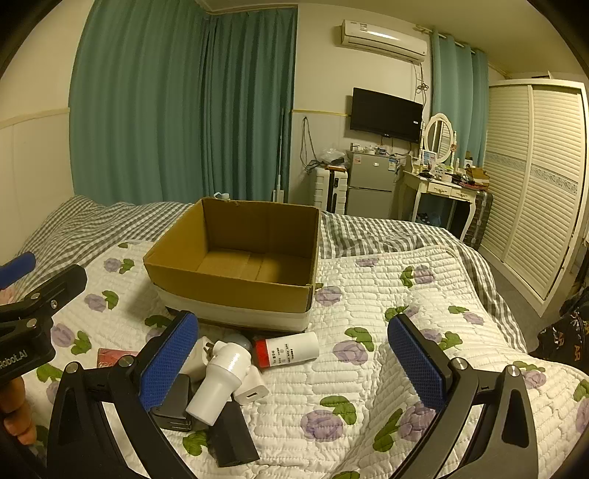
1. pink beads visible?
no
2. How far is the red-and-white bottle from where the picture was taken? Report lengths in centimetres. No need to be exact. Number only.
25
